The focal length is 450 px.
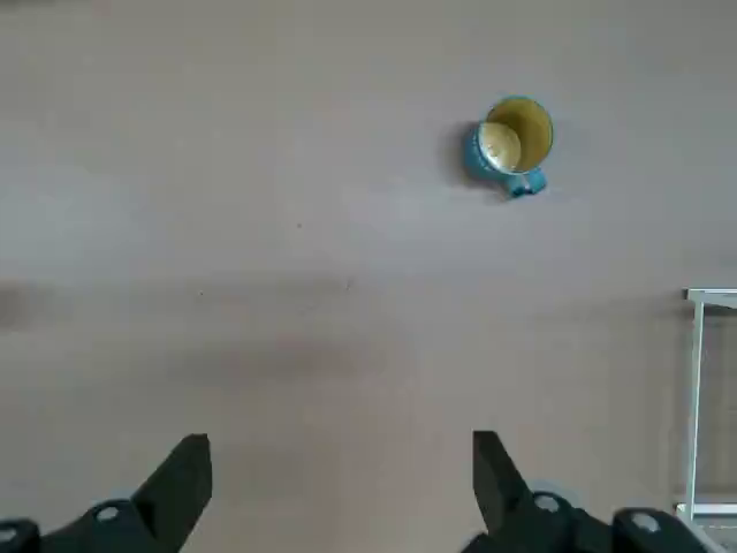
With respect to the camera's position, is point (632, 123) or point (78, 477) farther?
point (78, 477)

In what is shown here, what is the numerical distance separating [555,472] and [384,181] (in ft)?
1.454

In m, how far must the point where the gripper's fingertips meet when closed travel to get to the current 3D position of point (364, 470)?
0.478

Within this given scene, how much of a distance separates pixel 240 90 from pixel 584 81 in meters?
0.425

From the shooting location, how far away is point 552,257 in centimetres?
56.3

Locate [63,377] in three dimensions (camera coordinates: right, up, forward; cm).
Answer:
(-40.3, -13.0, 58.2)

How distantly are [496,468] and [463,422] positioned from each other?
497 mm

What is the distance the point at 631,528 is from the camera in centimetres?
8.8

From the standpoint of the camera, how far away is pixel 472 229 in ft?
1.842

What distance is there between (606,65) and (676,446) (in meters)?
0.497

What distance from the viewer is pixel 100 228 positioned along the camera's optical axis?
0.565 metres

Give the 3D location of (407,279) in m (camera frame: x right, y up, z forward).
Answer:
(0.047, -0.001, 0.568)

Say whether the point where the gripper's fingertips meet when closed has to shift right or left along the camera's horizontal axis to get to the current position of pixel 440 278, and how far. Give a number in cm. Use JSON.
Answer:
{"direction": "right", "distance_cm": 9.8}

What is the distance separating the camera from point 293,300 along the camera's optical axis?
572 mm

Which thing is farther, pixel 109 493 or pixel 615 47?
pixel 109 493

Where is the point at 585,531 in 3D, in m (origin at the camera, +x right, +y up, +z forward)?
(0.045, -0.053, 0.093)

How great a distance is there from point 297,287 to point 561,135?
38.1cm

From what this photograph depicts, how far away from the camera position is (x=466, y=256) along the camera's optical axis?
1.851 feet

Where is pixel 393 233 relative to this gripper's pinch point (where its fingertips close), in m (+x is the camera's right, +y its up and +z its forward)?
(0.038, 0.112, 0.407)

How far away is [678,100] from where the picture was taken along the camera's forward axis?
21.46 inches

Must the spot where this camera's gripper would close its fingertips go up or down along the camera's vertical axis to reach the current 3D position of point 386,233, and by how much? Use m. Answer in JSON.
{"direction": "up", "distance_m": 0.112}

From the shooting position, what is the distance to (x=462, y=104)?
54.8cm

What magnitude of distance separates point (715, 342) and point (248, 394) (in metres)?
0.609

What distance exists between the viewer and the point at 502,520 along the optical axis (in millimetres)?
104
